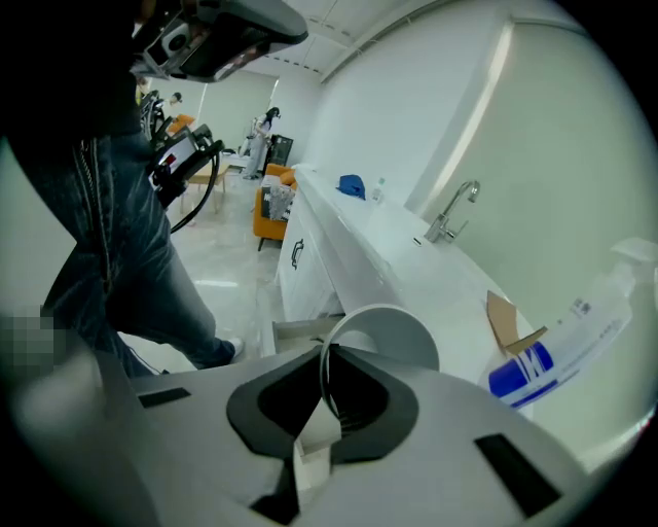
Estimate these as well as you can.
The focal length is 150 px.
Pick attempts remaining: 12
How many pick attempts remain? There are 12 pick attempts remaining.
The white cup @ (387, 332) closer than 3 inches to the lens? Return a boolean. false
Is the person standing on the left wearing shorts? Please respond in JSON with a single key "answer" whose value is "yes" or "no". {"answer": "no"}
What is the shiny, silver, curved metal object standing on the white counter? A faucet
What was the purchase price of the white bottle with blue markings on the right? The price of the bottle cannot be determined from the photo.
